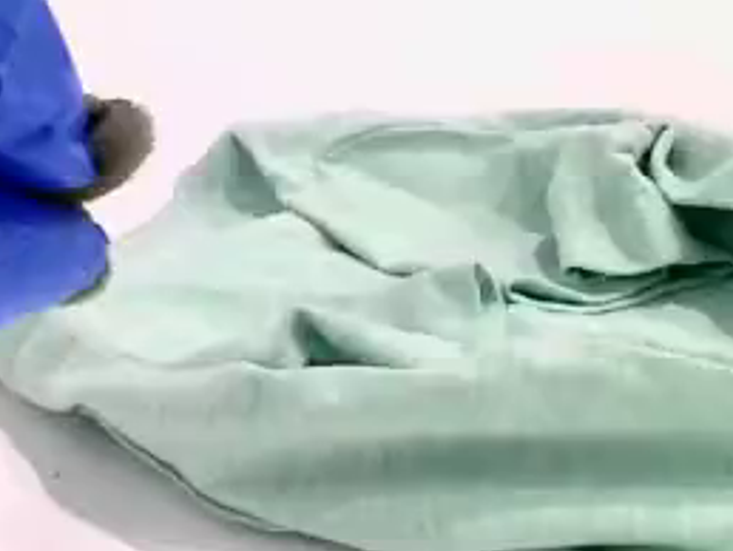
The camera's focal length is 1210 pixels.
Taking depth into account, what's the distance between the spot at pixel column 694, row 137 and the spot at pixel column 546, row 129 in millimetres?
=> 37
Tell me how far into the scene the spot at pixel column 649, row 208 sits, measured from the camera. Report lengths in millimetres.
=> 250
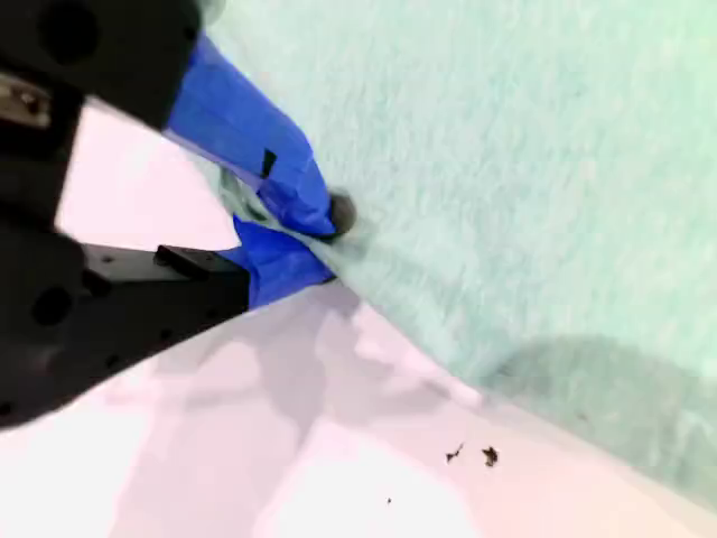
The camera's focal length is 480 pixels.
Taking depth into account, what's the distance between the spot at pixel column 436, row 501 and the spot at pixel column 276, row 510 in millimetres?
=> 45
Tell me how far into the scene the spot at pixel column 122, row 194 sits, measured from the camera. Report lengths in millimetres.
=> 192
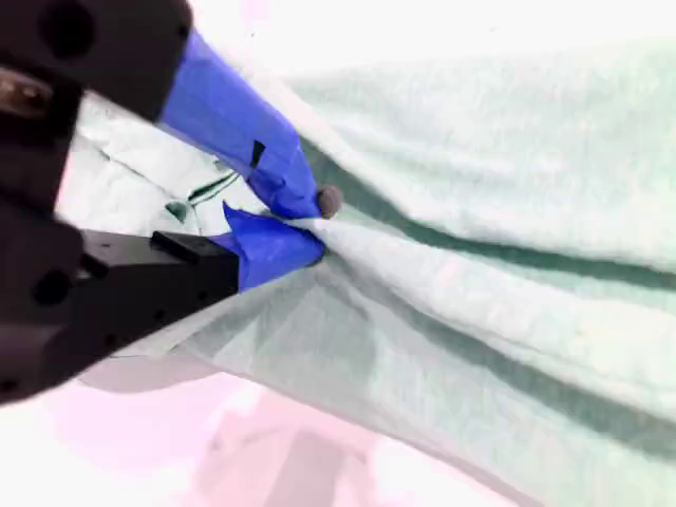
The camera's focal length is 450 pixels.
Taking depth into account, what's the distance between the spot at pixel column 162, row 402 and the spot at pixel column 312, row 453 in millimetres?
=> 81
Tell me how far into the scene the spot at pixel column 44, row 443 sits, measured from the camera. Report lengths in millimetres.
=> 225
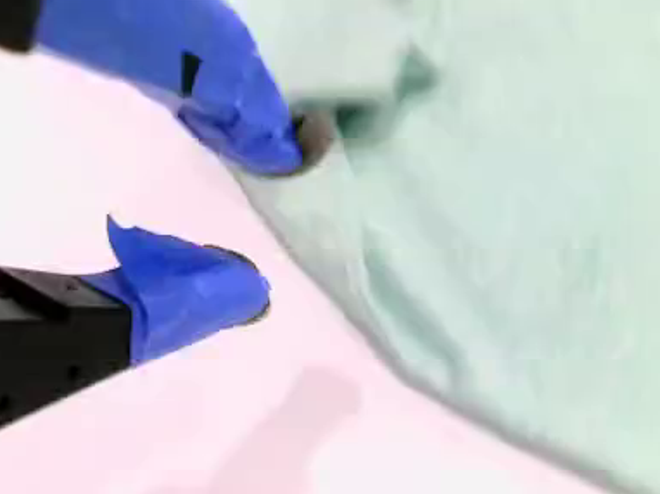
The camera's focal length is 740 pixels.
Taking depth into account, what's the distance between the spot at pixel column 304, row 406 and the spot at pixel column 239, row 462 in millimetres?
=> 22
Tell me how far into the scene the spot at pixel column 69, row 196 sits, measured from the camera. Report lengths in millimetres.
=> 274
